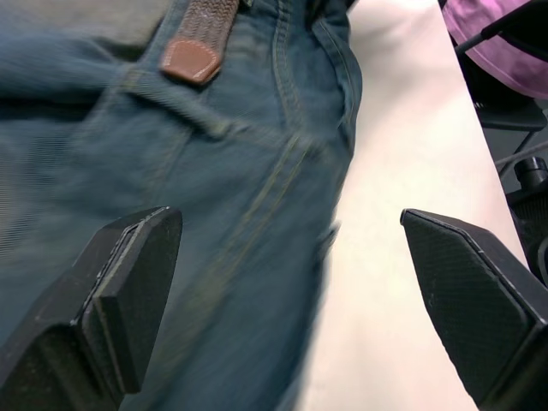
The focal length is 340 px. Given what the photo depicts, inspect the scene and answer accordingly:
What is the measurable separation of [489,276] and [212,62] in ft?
0.681

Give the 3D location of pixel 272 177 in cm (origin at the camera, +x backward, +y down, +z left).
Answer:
(-18.5, -1.5, 0.1)

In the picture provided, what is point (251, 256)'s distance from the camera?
6.42 inches

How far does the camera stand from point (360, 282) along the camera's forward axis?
17.3 centimetres

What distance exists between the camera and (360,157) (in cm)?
22.1

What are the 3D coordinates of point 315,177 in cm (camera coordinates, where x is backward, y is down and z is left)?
(-19.6, -1.6, -2.4)

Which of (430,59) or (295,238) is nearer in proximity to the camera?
(295,238)

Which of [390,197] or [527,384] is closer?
[527,384]

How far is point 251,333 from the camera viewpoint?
148mm

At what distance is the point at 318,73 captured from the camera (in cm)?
24.8

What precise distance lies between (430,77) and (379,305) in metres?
0.211

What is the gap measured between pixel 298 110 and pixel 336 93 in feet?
0.129

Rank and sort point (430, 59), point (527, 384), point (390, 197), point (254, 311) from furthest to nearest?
point (430, 59) → point (390, 197) → point (254, 311) → point (527, 384)

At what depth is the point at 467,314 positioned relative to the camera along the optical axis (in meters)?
0.071

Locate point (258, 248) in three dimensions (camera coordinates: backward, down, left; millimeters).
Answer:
(-166, 21, 8)

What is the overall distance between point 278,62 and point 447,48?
0.179 m

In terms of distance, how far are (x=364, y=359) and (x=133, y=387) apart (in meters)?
0.114

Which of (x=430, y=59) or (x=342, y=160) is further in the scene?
(x=430, y=59)

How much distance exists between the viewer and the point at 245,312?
151 mm

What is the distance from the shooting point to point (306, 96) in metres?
0.231

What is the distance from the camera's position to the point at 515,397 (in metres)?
0.061

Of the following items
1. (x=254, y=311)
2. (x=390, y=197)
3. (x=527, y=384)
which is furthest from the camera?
(x=390, y=197)

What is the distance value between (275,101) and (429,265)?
0.162 m
